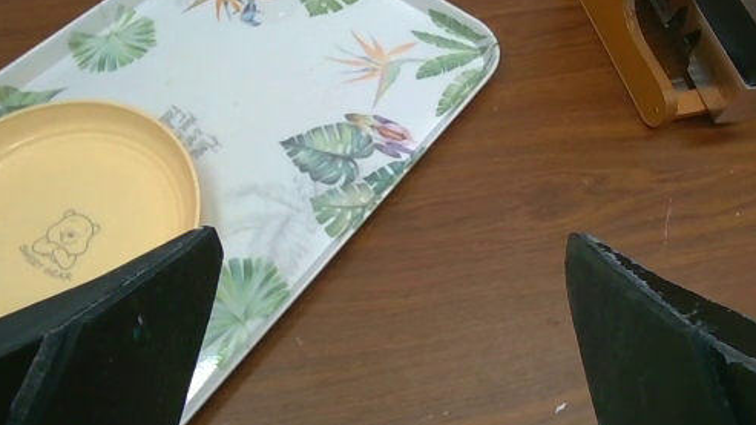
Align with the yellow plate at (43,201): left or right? Left.
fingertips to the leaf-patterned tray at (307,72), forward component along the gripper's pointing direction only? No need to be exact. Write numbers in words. Thirty centimetres.
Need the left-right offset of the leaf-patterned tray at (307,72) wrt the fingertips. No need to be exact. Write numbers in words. Nine centimetres to the left.
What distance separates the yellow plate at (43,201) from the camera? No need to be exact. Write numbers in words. Forty-two centimetres.
